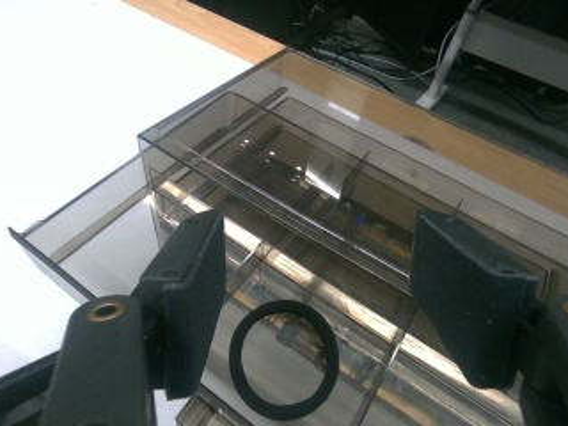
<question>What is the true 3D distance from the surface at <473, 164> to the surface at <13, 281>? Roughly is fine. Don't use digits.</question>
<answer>Eleven inches.</answer>
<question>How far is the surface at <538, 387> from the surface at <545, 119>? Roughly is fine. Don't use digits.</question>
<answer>Eighty-two inches.</answer>
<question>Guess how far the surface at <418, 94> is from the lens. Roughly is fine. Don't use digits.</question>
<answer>Seventy inches.</answer>
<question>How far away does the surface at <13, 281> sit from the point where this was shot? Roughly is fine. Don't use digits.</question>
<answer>Nine inches.</answer>
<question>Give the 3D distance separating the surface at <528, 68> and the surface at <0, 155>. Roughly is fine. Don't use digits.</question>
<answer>Sixty-three inches.</answer>
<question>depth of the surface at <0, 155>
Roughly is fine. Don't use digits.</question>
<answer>Twelve inches.</answer>
